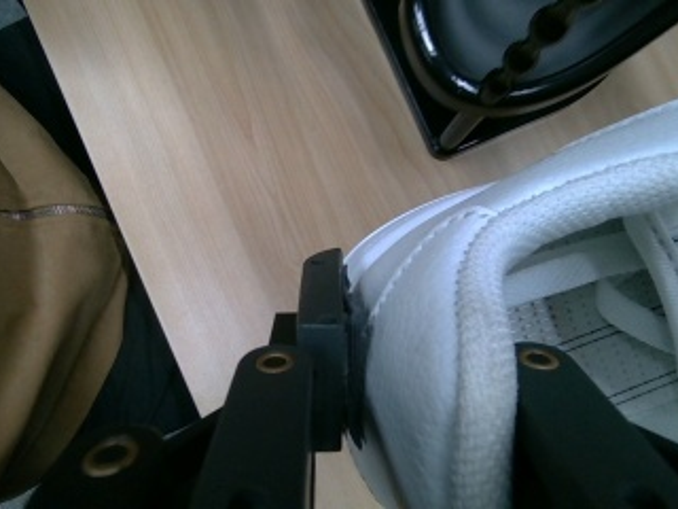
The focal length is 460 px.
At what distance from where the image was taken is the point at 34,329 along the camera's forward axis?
354mm

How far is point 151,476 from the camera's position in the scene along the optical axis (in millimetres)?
56

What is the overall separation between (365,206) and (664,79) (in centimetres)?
26.7

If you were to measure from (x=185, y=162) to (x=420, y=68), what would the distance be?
7.67 inches

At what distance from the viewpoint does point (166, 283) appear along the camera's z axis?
0.355 m

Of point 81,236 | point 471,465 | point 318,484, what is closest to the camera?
point 471,465

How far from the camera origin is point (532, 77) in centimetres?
25.0

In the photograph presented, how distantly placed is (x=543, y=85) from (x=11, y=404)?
41.6 centimetres

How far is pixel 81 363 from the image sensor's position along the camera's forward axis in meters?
0.400

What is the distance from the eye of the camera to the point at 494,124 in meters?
0.357

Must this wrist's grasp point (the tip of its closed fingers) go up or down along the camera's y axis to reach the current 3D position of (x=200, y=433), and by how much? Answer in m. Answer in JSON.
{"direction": "down", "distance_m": 0.019}

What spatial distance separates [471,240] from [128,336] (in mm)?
406

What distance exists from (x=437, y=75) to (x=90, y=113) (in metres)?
0.271

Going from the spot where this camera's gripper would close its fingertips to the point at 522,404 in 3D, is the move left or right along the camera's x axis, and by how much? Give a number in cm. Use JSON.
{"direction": "right", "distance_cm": 1.7}

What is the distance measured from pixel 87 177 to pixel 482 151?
339 millimetres

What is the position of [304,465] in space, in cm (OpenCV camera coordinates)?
(-0.4, 2.5, 5.4)

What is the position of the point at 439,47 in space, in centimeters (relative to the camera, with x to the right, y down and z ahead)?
(5.7, -11.7, 26.1)

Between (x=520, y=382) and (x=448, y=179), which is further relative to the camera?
(x=448, y=179)

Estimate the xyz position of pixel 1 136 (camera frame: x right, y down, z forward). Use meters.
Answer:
(-0.268, -0.093, 0.361)

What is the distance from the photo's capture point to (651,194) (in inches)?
2.93

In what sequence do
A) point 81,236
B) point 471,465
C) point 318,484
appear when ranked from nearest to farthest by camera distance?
point 471,465
point 318,484
point 81,236

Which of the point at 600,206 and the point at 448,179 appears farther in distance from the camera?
the point at 448,179

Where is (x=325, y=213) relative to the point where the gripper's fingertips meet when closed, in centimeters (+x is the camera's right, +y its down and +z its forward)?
(-1.9, -4.1, 24.8)

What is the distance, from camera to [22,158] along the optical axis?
36.6 centimetres

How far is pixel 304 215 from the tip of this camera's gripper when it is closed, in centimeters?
25.3

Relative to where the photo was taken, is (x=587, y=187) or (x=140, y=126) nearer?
(x=587, y=187)

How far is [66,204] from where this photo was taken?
0.374 m
